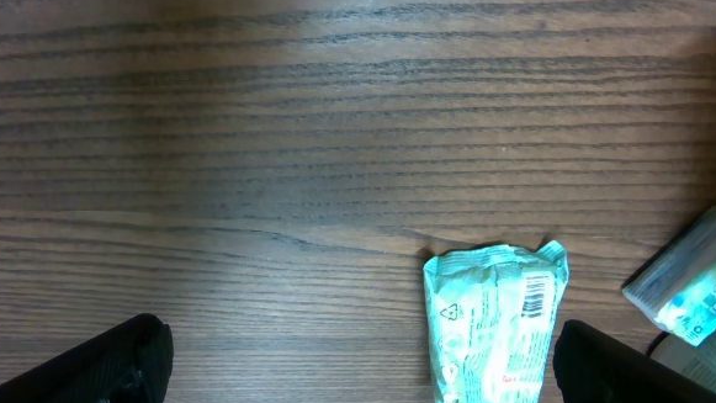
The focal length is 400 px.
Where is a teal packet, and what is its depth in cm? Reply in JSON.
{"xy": [494, 286], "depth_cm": 20.0}
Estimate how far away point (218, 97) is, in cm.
16.0
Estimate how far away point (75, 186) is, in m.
0.17
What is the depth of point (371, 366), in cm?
24.0
